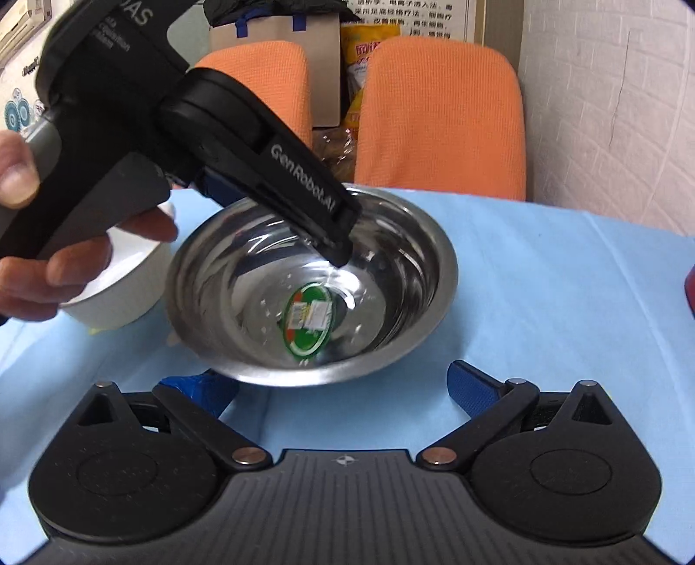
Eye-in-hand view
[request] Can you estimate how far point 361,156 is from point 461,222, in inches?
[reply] 18.8
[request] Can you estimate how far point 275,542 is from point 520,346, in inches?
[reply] 6.7
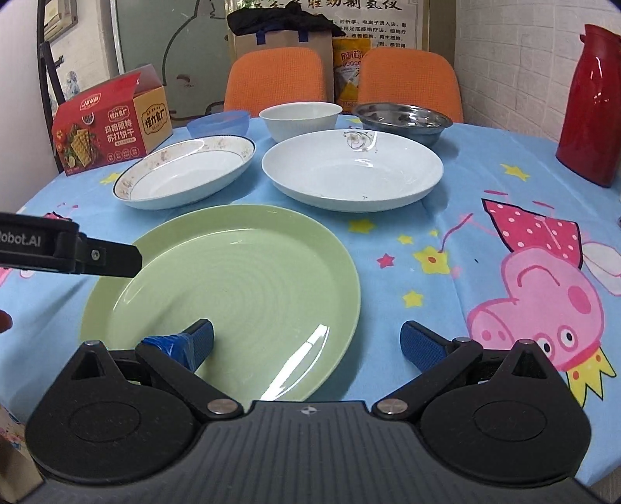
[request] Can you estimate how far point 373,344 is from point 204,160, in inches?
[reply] 12.5
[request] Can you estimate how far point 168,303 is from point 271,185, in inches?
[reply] 6.7
